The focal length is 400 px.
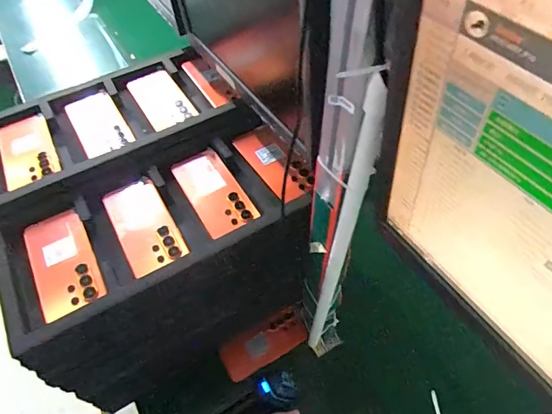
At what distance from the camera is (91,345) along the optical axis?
0.533m

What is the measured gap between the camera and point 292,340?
0.807 meters

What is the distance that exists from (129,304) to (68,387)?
6.71 inches

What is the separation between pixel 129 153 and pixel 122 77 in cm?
24.4

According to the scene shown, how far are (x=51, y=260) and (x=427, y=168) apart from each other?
0.501m

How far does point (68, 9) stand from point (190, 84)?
1.695m

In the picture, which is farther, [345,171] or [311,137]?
[311,137]

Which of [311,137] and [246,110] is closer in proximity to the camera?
[311,137]

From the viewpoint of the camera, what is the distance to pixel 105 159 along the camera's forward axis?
0.639 m

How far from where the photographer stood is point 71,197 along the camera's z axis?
0.609 metres

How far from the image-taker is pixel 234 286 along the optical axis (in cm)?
60.4

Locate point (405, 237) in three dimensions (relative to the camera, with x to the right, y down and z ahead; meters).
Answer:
(0.134, 0.032, 0.416)

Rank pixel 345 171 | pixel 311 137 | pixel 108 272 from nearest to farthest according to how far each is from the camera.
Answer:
1. pixel 345 171
2. pixel 311 137
3. pixel 108 272

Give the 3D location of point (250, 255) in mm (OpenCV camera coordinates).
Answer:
(-36, 71, 581)

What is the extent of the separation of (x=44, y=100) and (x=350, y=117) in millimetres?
601

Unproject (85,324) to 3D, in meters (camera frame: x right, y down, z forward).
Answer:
(-0.239, 0.147, 0.503)

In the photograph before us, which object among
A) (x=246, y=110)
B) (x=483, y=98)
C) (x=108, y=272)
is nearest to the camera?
(x=483, y=98)

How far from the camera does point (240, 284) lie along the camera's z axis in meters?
0.608

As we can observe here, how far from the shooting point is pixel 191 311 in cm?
60.3

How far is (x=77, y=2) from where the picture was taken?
6.688ft

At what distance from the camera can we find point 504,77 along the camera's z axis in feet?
0.684

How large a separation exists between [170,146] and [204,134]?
0.062 m

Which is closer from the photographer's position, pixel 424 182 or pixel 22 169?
pixel 424 182
